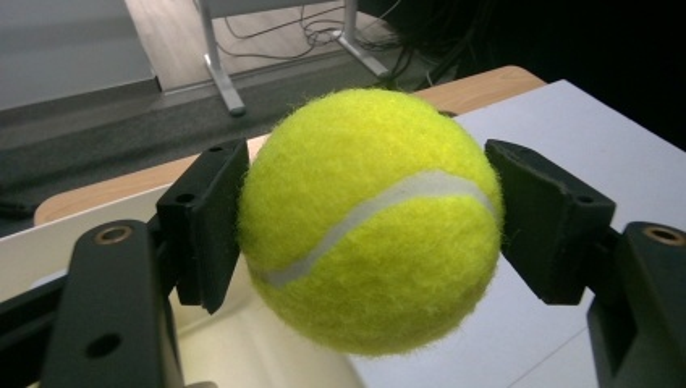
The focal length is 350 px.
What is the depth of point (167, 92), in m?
1.642
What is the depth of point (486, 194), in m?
0.084
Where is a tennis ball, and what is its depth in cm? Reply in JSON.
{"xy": [369, 202], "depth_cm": 7.4}
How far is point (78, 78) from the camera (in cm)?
147.9
